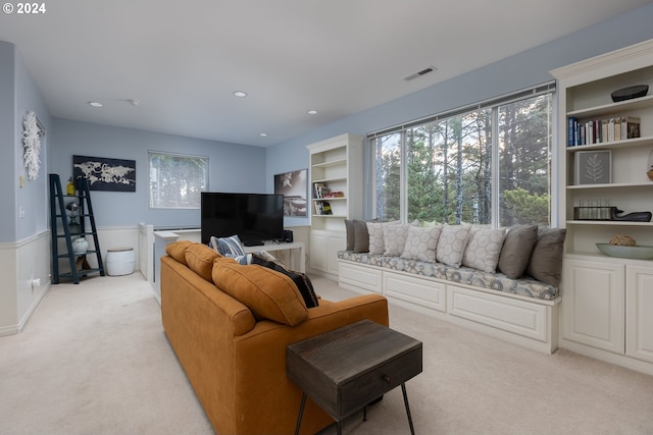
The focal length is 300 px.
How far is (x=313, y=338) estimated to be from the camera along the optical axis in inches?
53.2

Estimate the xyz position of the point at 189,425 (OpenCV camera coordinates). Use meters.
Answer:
(-0.70, 1.06, 1.52)

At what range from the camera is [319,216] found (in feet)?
16.3

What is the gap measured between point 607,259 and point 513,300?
27.5 inches

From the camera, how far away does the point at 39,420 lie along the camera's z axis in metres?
1.56

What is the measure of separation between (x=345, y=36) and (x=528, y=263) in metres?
2.48

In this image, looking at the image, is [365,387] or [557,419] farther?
[557,419]

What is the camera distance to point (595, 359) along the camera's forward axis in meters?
2.24

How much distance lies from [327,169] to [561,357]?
3.86 meters

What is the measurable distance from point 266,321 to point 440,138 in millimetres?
3183

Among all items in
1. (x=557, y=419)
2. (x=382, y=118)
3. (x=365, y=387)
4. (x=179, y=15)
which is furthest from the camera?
(x=382, y=118)

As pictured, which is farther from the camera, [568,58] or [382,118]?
[382,118]

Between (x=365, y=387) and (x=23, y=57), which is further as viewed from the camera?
(x=23, y=57)

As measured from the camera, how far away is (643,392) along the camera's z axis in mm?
1819

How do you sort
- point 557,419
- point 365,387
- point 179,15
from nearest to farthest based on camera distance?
point 365,387 < point 557,419 < point 179,15

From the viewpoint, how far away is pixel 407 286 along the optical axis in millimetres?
3285

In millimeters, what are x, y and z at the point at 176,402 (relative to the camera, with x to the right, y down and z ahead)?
(-851, 1051, 1693)

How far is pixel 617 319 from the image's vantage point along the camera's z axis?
7.06ft

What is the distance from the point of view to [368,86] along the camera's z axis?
3.57 metres

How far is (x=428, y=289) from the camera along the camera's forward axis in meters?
3.09

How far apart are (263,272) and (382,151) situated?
3.35 meters

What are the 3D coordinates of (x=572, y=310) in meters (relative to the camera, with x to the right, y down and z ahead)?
(1.93, 0.73, 2.35)

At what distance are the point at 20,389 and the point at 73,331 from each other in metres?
0.93
